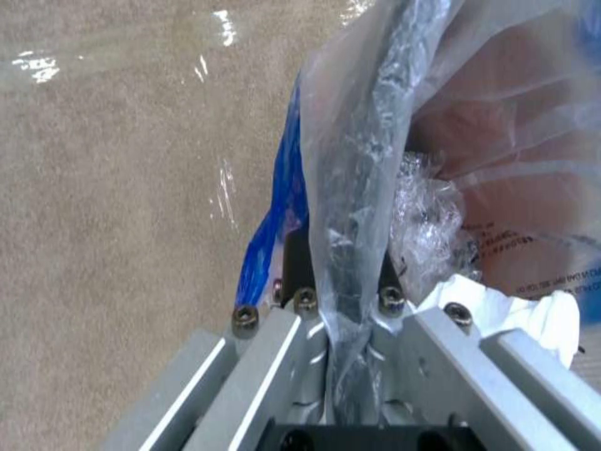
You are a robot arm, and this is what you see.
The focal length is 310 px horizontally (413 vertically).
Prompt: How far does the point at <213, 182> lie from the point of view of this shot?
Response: Around 40.9 centimetres

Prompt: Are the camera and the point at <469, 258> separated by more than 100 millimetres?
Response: Yes

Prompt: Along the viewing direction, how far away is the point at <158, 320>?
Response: Around 37.8 centimetres

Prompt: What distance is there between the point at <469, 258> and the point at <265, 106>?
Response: Around 30.9 centimetres

